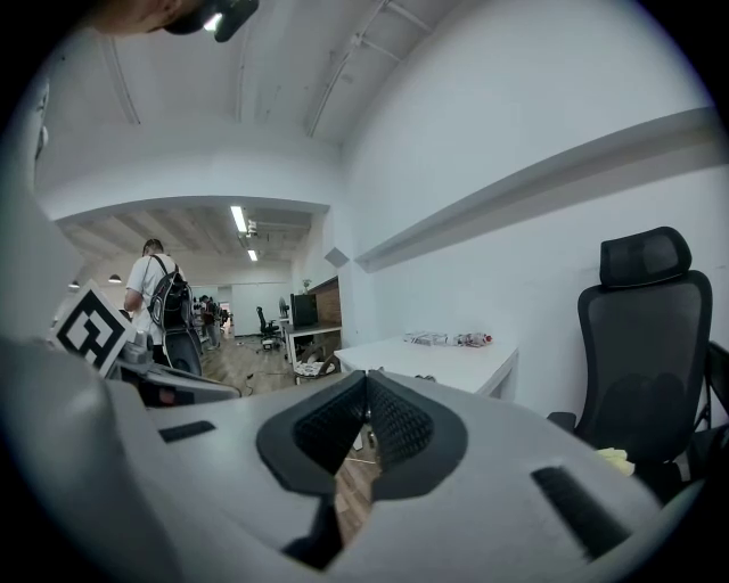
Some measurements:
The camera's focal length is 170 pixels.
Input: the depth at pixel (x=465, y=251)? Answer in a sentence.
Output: It's about 86.3 cm away.
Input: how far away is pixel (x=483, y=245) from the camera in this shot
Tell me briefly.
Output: Roughly 76.7 cm.
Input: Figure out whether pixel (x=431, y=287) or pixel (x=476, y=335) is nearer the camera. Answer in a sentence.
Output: Pixel (x=476, y=335) is closest.
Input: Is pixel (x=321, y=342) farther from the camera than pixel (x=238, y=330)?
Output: no
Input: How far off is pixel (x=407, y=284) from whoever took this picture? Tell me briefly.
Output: Roughly 129.7 cm from the viewpoint.
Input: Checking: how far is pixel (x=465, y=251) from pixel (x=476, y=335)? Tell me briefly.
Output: Approximately 45.7 cm.
